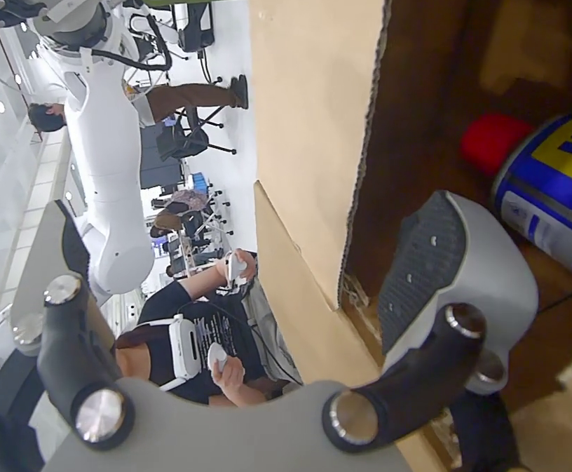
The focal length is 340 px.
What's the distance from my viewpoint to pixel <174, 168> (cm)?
About 374.9 centimetres.
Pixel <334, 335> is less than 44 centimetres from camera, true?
Yes.
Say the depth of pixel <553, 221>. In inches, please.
About 6.0 inches.
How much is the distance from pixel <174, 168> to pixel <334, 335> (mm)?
About 3906 millimetres.
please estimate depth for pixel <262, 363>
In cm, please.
About 102.6 centimetres.
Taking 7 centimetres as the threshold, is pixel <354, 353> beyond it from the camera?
Yes.
